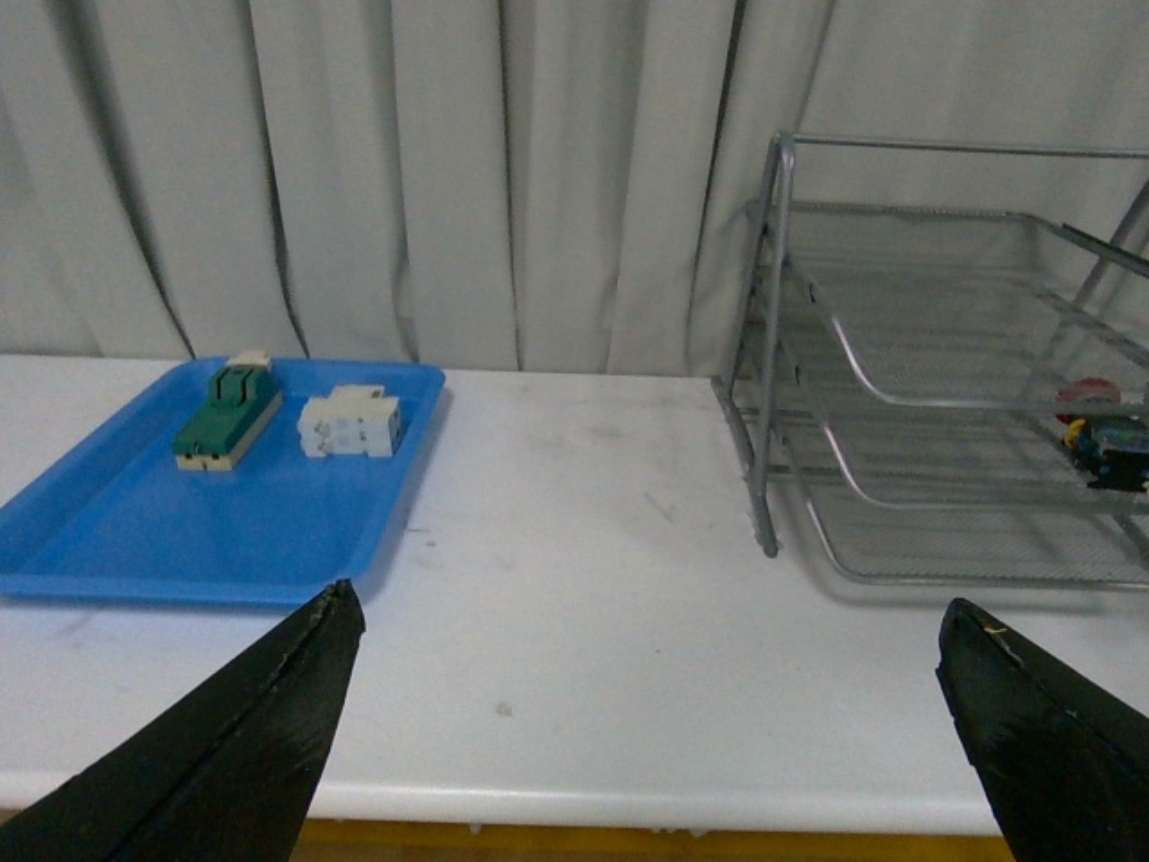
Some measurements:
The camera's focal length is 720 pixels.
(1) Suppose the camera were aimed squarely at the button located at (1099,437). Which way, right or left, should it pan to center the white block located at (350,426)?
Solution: left
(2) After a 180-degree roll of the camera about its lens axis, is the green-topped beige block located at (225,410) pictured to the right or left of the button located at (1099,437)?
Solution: right
